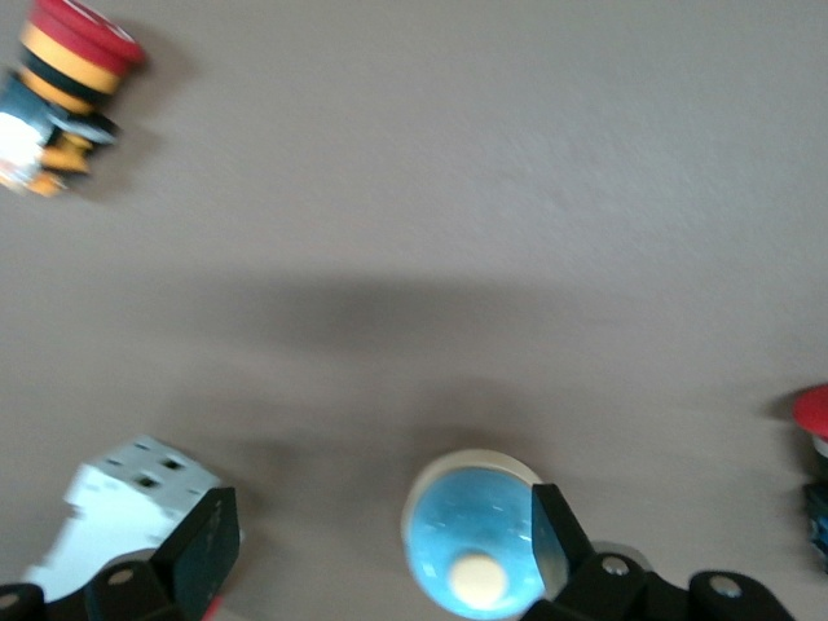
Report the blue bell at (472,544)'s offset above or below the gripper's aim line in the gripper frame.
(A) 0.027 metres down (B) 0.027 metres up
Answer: A
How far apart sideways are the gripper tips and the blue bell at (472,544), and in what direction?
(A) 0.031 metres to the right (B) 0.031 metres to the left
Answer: A
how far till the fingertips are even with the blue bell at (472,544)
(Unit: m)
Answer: 0.014 metres
